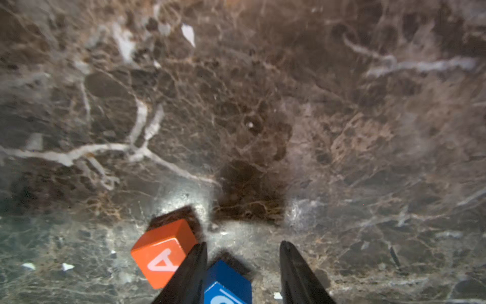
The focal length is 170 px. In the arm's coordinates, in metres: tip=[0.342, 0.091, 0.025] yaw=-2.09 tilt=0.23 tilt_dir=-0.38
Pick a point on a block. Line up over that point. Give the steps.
Block: at (159, 251)
Going straight down, the gripper lands at: (242, 236)
Gap right in the image ≈ -0.045 m
Gap up in the image ≈ 0.001 m
Image right, in the arm's axes = (cos(yaw), sin(yaw)) = (cos(-2.09), sin(-2.09)) = (-0.496, -0.868)
Image up, in the arm's axes = (-sin(yaw), cos(yaw)) = (0.868, -0.496)
Move = gap right * image right + gap up * image up = -0.045 * (-0.496, -0.868) + 0.001 * (0.868, -0.496) = (0.023, 0.039) m
Target = tip + move = (0.342, 0.091) + (0.023, 0.039) = (0.365, 0.130) m
Length of the move = sqrt(0.023^2 + 0.039^2) = 0.045 m
Lined up already (within 0.02 m)? 0.045 >= 0.02, so no
